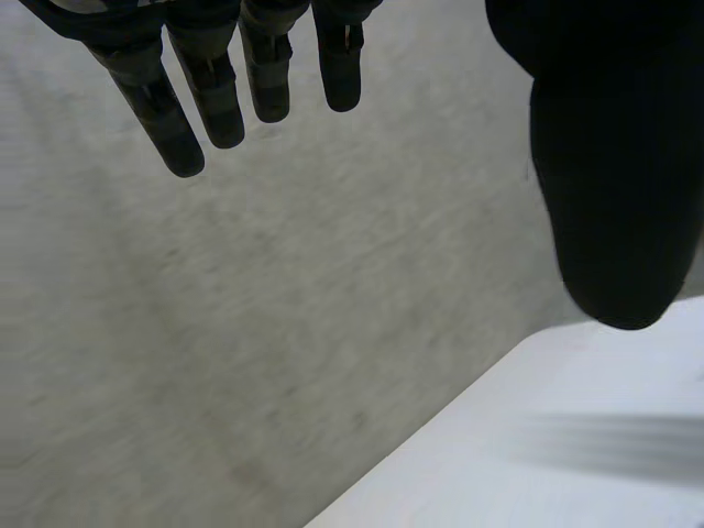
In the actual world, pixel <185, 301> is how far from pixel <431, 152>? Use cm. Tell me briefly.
Roughly 58.5 centimetres.
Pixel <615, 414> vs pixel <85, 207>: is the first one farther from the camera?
nope
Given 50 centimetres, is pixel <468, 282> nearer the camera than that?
nope
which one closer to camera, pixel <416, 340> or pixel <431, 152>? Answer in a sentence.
That's pixel <416, 340>.
